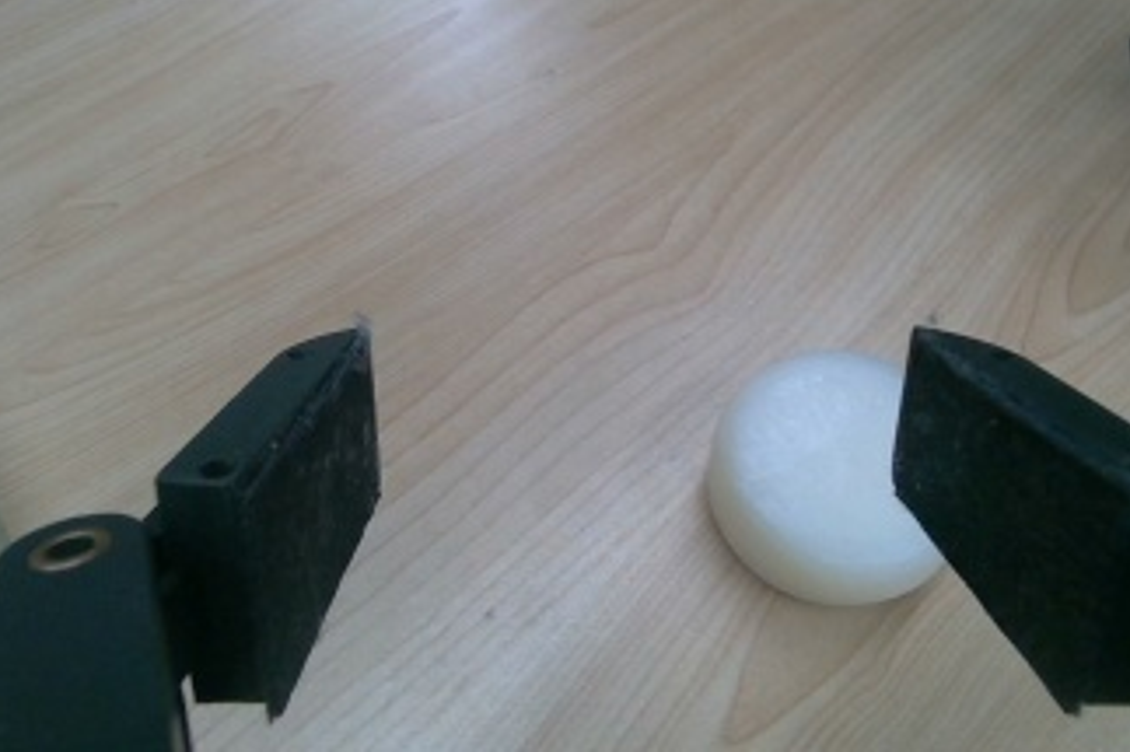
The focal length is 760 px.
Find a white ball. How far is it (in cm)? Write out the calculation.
Location: (820, 533)
Opposite edges: (788, 360), (841, 603)
Size in the image = sqrt((841 - 788)^2 + (603 - 360)^2) = 249 px
Physical size: about 6.3 cm
Depth = focal length * physical size / size in the image = 760 * 6.3 / 249 = 19.2 cm
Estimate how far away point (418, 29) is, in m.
0.343
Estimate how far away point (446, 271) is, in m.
0.271
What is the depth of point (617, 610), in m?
0.208
